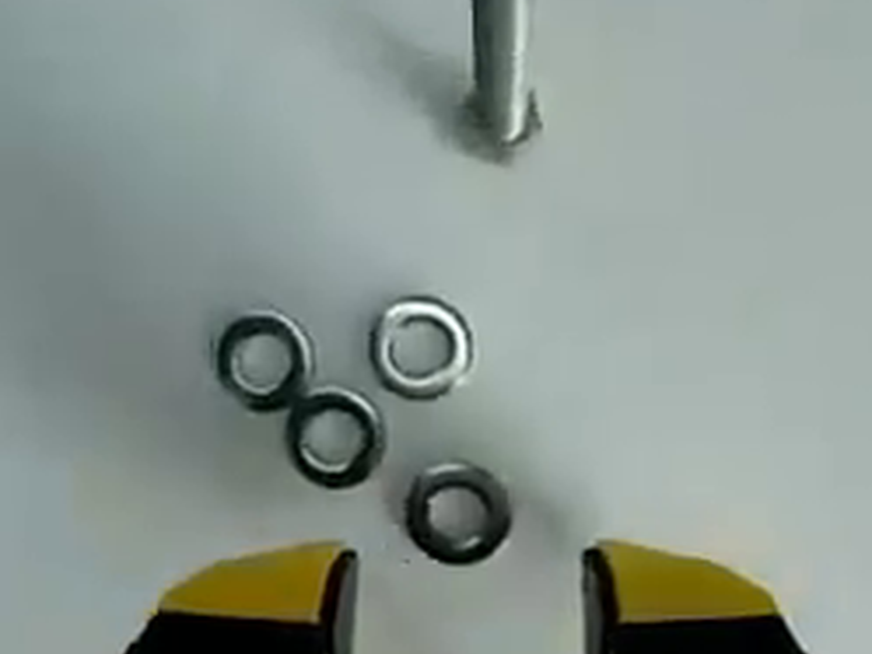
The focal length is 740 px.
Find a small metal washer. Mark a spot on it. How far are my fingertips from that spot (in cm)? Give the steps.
Where the fingertips would meet: at (499, 529), depth ≈ 12.8 cm
Small metal washer: at (407, 313), depth ≈ 13.8 cm
Ahead = object depth − fingertip depth = 13.8 − 12.8 = 1.0 cm
Right of the fingertips ≈ -1.7 cm
Down from the fingertips ≈ -3.9 cm
Total distance = √(ahead² + right² + down²) = √(1.0² + (-1.7)² + (-3.9)²) = 4.4 cm
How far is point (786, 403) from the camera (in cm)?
13.0
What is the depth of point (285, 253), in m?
0.144
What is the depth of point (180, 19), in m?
0.161
